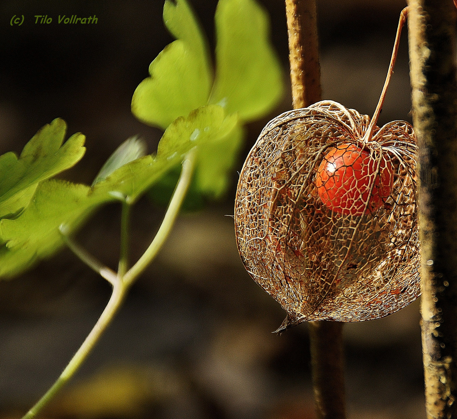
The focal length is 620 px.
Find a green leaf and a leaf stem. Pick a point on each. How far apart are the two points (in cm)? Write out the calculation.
Green leaf: at (169, 151), depth ≈ 9.9 cm
Leaf stem: at (165, 221), depth ≈ 11.6 cm
Offset in the image plane ≈ 1.2 cm
Depth offset = 11.6 − 9.9 = 1.7 cm
Distance = √(offset in the image plane² + depth offset²) = √(1.2² + 1.7²) = 2.1 cm
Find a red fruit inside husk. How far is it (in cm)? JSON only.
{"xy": [353, 180], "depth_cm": 10.5}
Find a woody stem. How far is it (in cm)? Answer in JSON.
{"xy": [387, 78], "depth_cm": 10.4}
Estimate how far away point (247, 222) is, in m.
0.112
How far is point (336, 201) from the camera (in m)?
0.105
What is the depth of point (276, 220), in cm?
10.9
